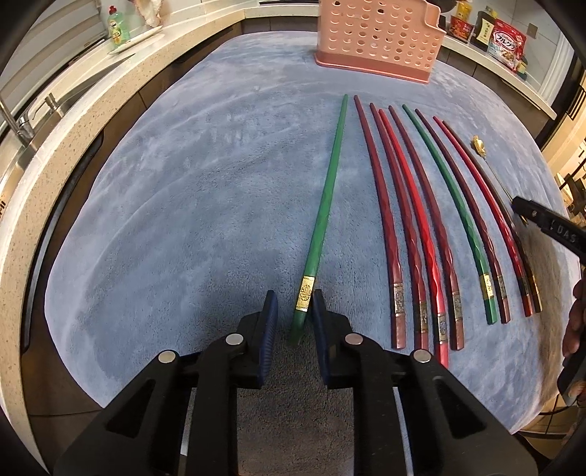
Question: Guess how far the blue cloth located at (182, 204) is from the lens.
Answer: ~15.0 cm.

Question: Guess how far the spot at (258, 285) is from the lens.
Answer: ~12.8 cm.

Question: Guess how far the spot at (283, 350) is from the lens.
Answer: ~11.3 cm.

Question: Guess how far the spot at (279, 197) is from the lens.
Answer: ~15.2 cm.

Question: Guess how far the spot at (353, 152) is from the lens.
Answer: ~17.1 cm.

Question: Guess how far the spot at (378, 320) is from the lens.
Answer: ~12.0 cm.

